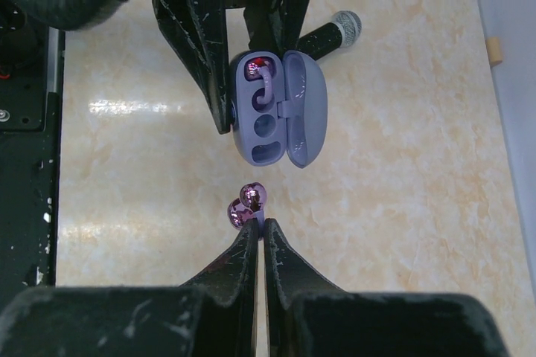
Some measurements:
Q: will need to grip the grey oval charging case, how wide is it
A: Approx. 0.049 metres.
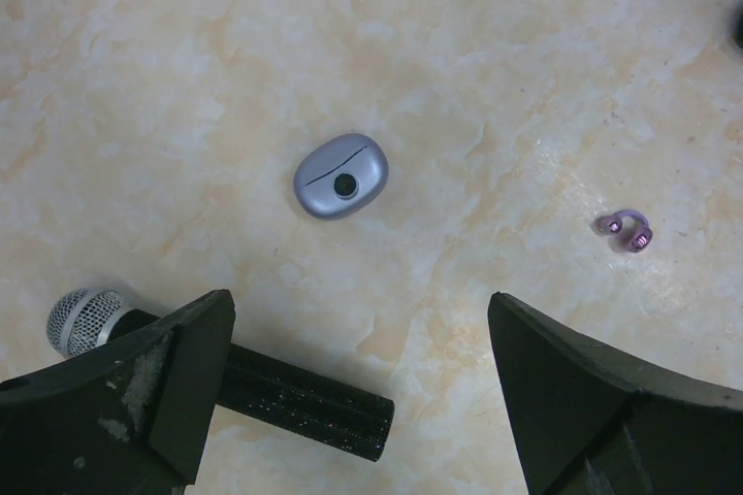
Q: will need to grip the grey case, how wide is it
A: Approx. 0.062 metres.
